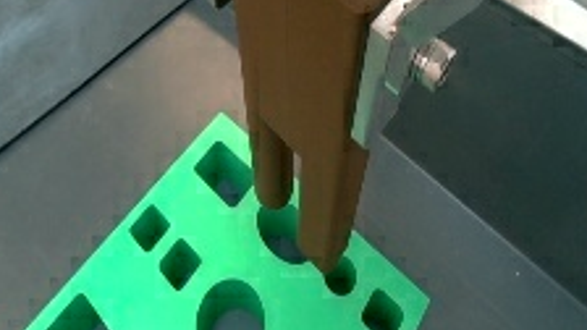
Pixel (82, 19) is 37 mm above the table.
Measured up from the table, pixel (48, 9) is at 55 mm.
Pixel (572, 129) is 106 mm above the table.
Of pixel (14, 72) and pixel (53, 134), pixel (53, 134) is lower.
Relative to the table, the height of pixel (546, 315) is 0 mm.
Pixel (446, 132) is 46 mm above the table.
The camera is 360 mm above the table.
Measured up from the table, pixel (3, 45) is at 52 mm.
